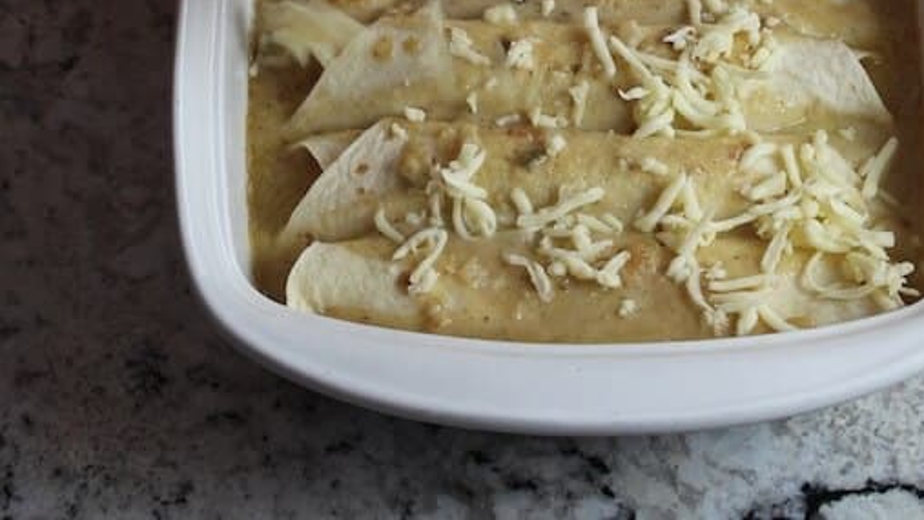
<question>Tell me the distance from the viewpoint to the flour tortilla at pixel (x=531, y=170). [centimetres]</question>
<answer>approx. 71.2 cm</answer>
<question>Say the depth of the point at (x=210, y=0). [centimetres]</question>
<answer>approx. 72.7 cm</answer>
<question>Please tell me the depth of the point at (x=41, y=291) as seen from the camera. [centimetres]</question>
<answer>approx. 74.9 cm</answer>
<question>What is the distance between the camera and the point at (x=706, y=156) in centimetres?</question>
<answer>approx. 71.4 cm</answer>
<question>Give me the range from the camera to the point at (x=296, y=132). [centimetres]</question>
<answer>approx. 73.9 cm</answer>
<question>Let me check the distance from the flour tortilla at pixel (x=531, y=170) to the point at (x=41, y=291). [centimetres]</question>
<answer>approx. 16.6 cm</answer>
